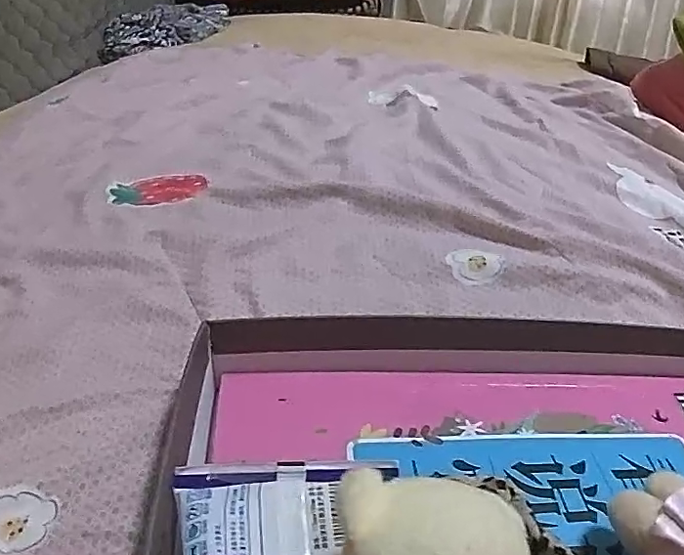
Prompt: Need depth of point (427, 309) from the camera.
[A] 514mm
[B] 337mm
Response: [B]

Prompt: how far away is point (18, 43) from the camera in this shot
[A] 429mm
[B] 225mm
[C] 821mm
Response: [C]

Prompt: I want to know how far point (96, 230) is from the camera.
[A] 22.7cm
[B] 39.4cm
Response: [B]

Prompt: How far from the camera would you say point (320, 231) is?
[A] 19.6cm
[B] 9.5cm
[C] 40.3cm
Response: [C]

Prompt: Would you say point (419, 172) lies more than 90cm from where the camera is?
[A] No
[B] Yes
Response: [A]

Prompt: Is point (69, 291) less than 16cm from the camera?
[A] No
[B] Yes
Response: [A]

